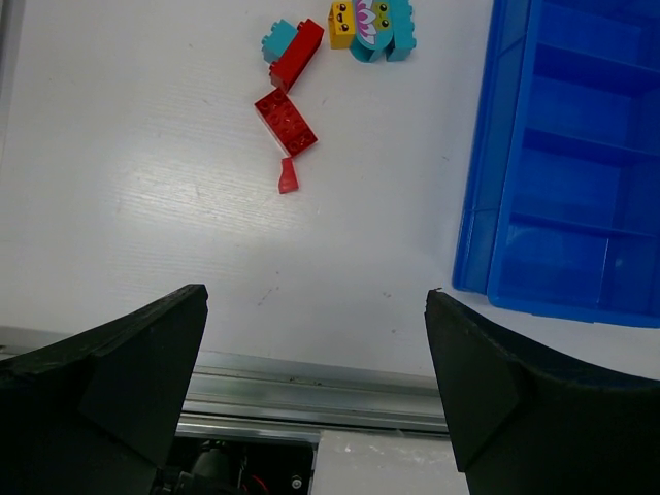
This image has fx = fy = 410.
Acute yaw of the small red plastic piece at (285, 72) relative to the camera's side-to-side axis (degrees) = 57
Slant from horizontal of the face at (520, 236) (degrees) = 1
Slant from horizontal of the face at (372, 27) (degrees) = 1
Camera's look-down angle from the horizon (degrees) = 81
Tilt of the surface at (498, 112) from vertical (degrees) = 6
